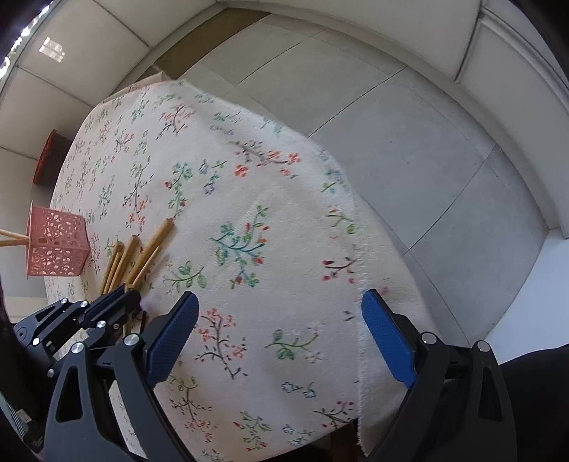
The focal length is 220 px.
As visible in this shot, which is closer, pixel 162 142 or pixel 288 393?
pixel 288 393

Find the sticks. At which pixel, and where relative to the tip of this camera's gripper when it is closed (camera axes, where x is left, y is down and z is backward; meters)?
(145, 255), offset (0.124, -0.018, -0.042)

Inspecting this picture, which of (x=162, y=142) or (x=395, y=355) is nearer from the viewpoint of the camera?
(x=395, y=355)

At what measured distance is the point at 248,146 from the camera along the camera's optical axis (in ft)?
0.554

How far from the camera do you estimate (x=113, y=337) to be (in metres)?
0.109

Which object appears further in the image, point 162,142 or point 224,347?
point 162,142

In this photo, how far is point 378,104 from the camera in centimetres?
38.6

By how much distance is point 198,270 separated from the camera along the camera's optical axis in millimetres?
156

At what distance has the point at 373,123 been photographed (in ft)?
1.267

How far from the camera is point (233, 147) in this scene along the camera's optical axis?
0.165 meters

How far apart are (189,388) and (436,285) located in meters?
0.409

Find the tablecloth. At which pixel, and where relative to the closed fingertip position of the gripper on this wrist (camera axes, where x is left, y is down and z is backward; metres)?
(249,199), offset (0.023, -0.061, -0.020)

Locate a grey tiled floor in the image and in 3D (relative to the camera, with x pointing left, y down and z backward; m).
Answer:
(409, 142), at (-0.260, -0.187, -0.360)

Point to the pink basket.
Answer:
(55, 249)

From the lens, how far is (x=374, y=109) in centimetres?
38.8

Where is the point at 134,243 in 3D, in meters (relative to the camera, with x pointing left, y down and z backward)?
(0.142, 0.009, -0.179)

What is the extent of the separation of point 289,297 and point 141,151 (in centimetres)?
22.3

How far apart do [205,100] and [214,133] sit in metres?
0.095

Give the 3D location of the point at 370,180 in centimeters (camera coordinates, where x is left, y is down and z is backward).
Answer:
(-16.7, -10.3, -37.9)

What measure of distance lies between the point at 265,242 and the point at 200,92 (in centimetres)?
23.7

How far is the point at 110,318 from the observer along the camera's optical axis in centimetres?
12.2
